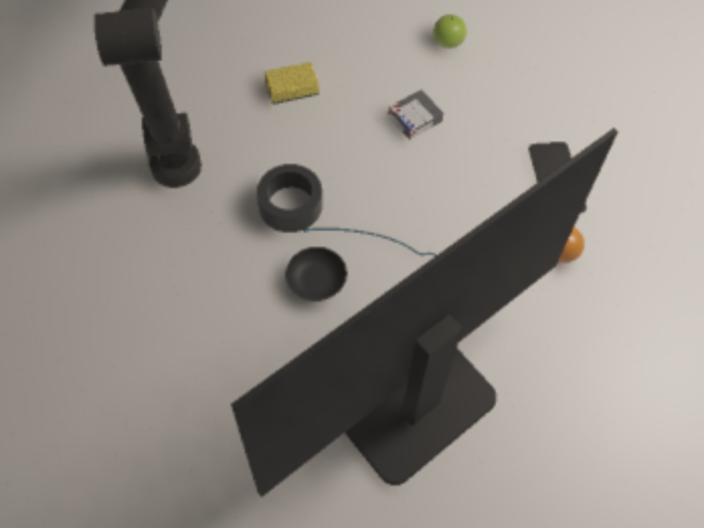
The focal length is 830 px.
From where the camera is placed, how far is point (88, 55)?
1599 mm

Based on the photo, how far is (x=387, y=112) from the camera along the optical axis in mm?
1546

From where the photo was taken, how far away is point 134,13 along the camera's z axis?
1.032m

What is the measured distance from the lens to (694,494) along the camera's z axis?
121.8cm

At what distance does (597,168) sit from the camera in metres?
1.013

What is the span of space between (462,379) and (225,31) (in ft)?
2.761

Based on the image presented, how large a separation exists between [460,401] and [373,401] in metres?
0.213

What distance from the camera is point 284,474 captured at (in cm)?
107.3

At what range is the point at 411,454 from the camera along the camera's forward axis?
1229 mm

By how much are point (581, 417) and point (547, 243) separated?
31.3 centimetres

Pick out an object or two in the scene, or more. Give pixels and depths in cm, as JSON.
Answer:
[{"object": "box", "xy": [415, 114], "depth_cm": 150.9}, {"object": "monitor", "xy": [413, 344], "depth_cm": 103.7}, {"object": "sponge", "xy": [292, 83], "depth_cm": 153.2}]

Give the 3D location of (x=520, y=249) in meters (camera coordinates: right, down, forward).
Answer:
(0.213, -0.018, 1.048)

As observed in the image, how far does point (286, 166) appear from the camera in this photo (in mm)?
1423

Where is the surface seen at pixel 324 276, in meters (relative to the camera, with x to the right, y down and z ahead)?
(-0.044, 0.019, 1.373)
